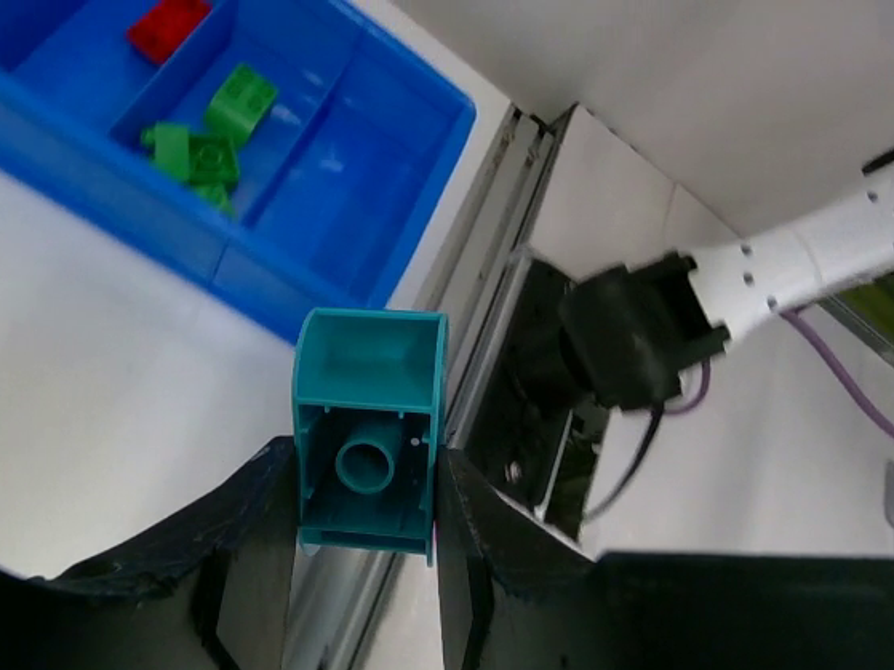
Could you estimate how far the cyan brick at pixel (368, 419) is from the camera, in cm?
14.1 centimetres
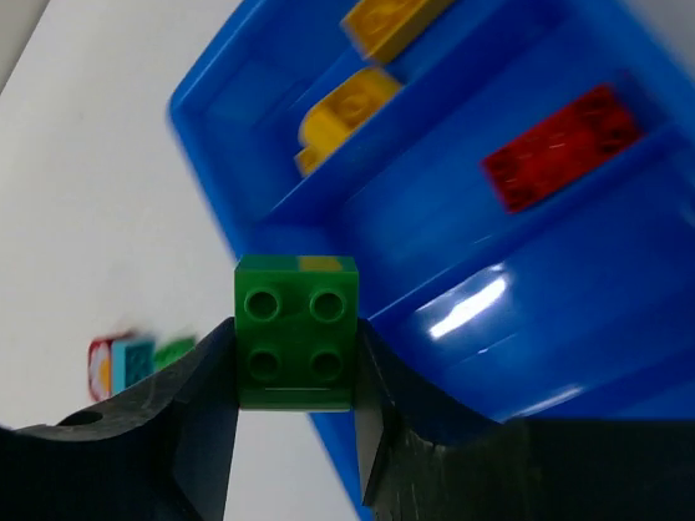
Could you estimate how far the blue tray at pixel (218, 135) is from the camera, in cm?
30.1 centimetres
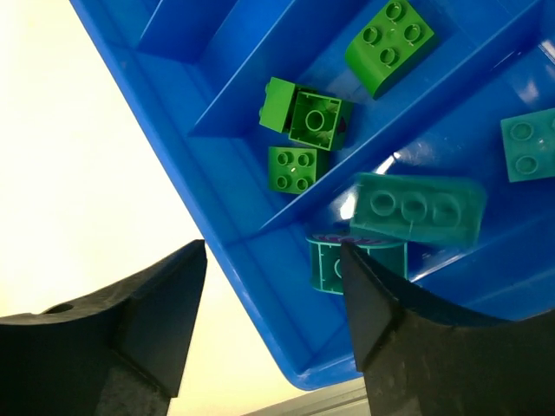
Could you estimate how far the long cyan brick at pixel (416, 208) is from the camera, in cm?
17.7 centimetres
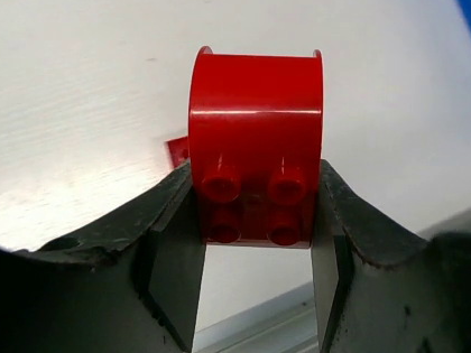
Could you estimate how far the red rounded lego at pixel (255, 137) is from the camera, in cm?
10.6 centimetres
